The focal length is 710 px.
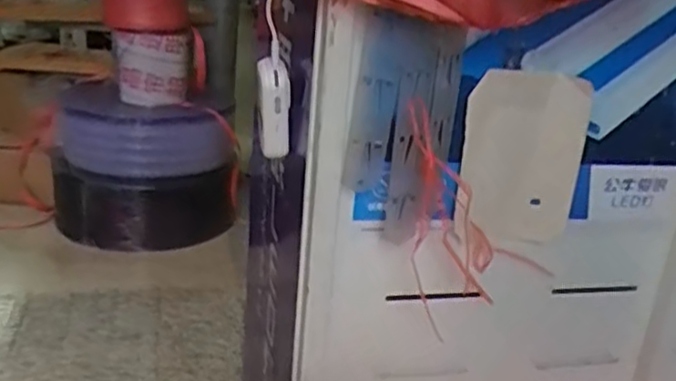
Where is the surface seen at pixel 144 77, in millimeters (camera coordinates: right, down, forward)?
(-444, -258, 1627)

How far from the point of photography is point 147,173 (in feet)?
5.972

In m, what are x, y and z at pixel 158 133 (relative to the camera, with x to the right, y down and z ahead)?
(-0.445, -0.141, 1.760)

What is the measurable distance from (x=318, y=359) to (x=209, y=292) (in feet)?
3.903

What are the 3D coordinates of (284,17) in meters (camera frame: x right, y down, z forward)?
(-0.044, -0.143, 0.589)

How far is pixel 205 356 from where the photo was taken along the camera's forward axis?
149.0 centimetres

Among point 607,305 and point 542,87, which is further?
point 607,305

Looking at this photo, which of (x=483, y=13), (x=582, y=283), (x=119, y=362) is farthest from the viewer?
(x=119, y=362)

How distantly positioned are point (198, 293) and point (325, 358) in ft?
3.789

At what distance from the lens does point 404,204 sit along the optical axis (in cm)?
54.4

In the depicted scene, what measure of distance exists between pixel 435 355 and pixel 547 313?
110 mm

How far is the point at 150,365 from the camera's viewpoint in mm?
1439

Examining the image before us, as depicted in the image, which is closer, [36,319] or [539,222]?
[539,222]

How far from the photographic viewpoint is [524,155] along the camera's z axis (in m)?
0.568

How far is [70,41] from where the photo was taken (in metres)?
2.027

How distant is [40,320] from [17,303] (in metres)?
0.139

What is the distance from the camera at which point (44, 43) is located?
96.88 inches

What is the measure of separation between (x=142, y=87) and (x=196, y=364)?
645 mm

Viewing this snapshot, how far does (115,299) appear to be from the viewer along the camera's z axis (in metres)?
1.646

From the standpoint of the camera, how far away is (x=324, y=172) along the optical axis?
52.9 centimetres

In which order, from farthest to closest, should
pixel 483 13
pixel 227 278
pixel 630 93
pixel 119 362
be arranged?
pixel 227 278
pixel 119 362
pixel 630 93
pixel 483 13

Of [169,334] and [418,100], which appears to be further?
[169,334]

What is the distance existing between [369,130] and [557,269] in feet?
0.746
